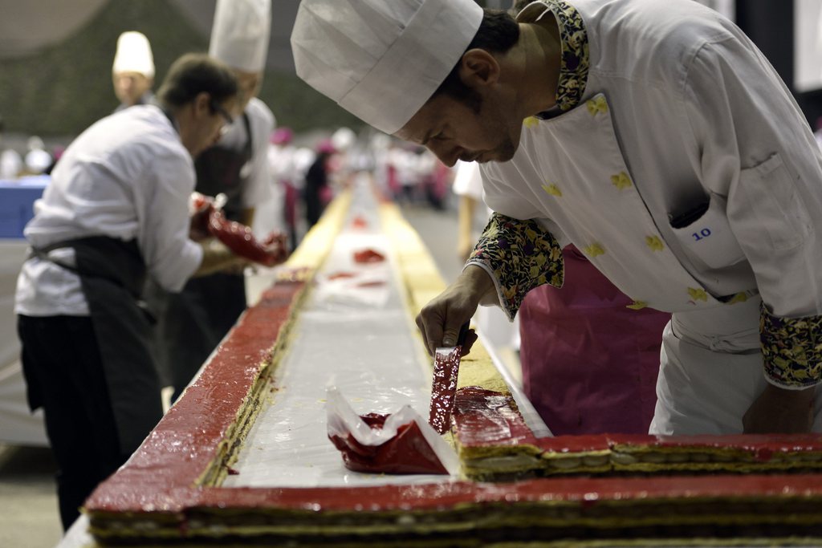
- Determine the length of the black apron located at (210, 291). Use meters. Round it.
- Approx. 0.9 m
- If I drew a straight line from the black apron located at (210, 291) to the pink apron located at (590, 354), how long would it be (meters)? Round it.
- Approx. 1.5 m
